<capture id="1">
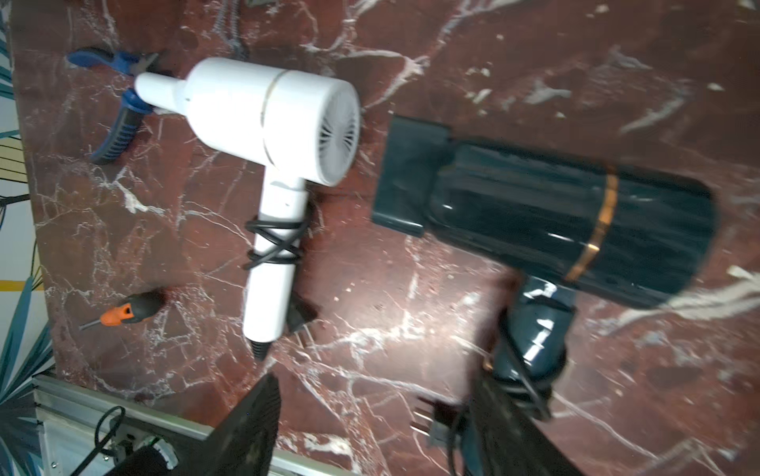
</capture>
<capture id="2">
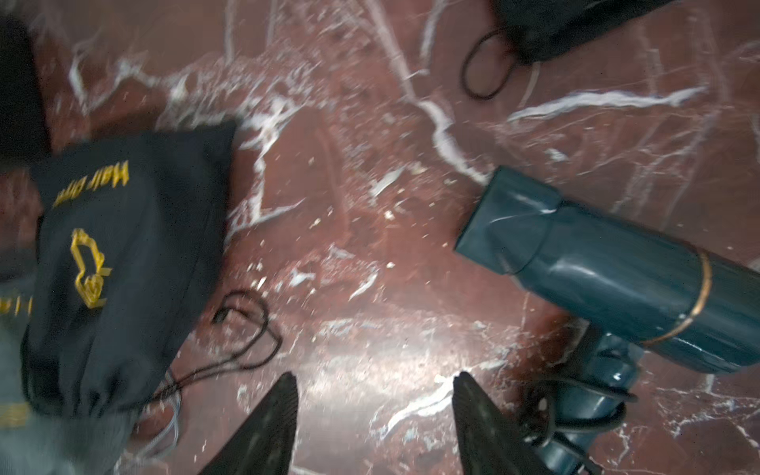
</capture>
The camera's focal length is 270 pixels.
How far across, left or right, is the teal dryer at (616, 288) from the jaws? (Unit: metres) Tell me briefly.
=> 0.137 metres to the right.
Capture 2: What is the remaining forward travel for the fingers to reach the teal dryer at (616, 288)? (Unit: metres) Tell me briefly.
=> Approximately 0.061 metres.
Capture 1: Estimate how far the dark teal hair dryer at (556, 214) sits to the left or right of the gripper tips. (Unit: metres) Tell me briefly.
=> Looks like 0.087 metres to the right.
